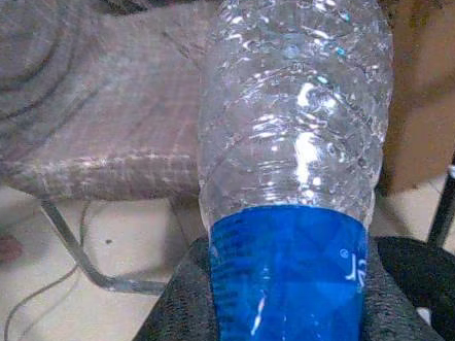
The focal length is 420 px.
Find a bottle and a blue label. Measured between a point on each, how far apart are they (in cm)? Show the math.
Bottle: pixel (298, 79), depth ≈ 8.3 cm
Blue label: pixel (288, 264), depth ≈ 6.5 cm
Offset in the image plane ≈ 3.5 cm
Depth offset = 8.3 - 6.5 = 1.8 cm
Distance = sqrt(offset in the image plane^2 + depth offset^2) = sqrt(3.5^2 + 1.8^2) = 3.9 cm
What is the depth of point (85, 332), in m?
0.837
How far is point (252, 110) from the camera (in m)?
0.082
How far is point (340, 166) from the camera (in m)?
0.077
